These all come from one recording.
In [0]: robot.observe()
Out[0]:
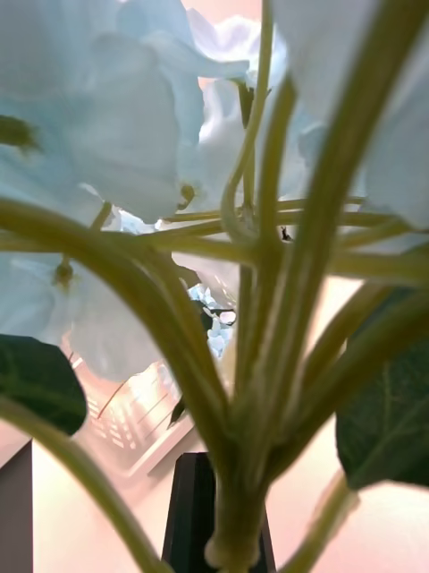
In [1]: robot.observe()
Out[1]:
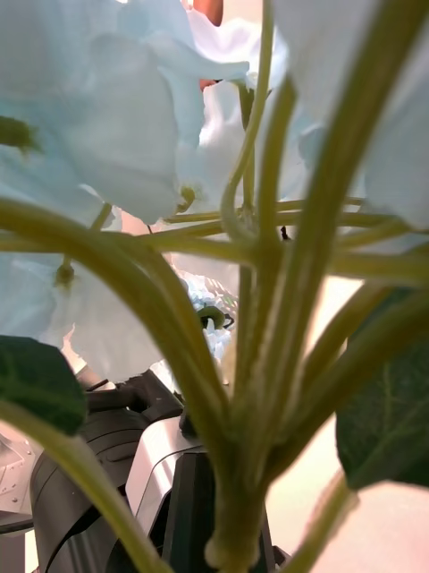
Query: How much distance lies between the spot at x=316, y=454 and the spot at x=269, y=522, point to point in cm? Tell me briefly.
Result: Estimated: 9 cm.
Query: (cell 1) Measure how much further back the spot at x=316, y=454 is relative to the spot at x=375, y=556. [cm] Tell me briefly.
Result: Approximately 9 cm.
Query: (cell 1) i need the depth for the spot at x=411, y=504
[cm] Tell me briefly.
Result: Approximately 32 cm.
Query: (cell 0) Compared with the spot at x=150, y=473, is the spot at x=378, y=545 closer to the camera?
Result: Yes
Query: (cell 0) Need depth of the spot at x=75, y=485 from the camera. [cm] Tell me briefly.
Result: The depth is 61 cm.
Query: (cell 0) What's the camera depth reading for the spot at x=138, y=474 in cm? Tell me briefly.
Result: Roughly 51 cm.
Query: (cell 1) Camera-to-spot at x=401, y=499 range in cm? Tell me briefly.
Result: Somewhere near 33 cm.
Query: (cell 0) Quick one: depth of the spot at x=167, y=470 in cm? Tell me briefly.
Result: Maybe 52 cm.
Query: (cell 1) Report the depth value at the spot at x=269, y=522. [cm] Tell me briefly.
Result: That's 38 cm.
